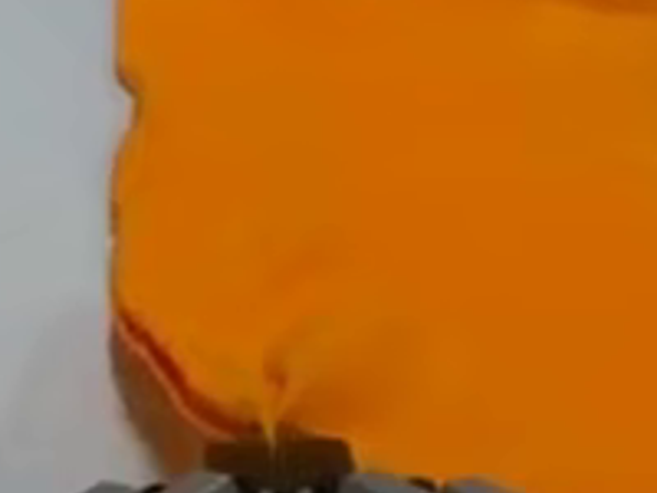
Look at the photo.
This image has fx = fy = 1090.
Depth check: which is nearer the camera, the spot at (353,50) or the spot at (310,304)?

spot at (310,304)

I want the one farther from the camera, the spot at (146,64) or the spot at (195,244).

spot at (146,64)

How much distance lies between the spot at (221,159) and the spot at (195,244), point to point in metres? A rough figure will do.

0.06

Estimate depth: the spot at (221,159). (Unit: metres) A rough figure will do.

0.40

